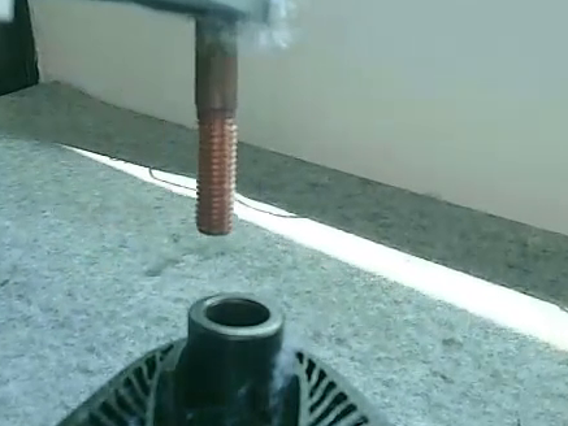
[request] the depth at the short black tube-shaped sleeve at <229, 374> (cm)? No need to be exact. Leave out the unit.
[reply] 10
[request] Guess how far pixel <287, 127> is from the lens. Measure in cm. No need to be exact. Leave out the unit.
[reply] 57
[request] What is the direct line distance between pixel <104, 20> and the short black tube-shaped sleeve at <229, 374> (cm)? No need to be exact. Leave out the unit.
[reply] 63
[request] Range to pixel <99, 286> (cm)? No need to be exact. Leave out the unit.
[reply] 37
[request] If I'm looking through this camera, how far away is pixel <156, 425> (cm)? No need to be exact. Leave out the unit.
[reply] 10
